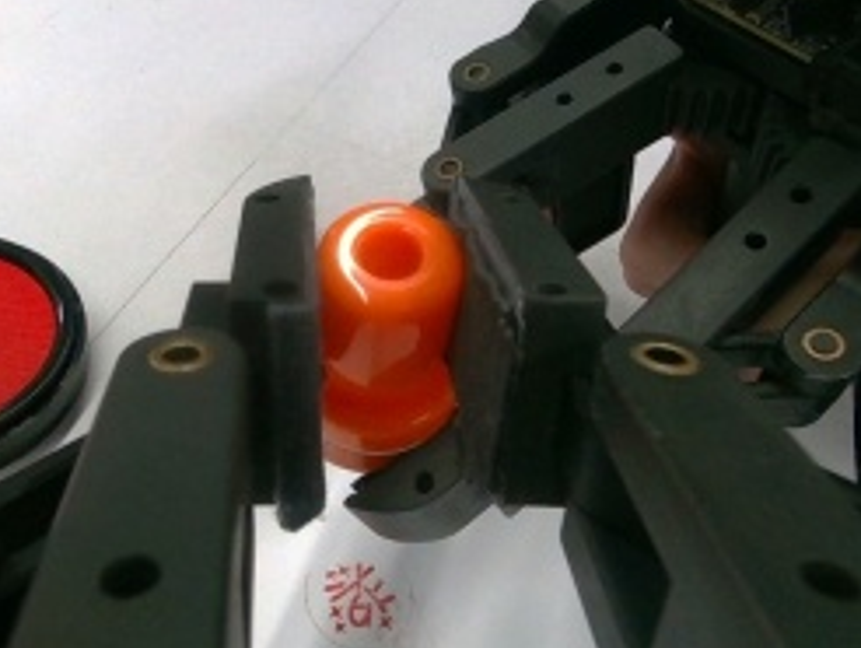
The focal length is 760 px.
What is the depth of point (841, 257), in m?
0.116
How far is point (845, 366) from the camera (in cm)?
10.0
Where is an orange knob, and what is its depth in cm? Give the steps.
Pixel: (386, 246)
Endpoints: (390, 204), (390, 460)
Span in pixels = 460 − 204 = 256 px
Physical span ≈ 3.6 cm
Distance from the camera = focal length × physical span ÷ span in pixels = 760 × 3.6 ÷ 256 = 10.7 cm
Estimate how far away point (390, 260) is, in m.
0.104
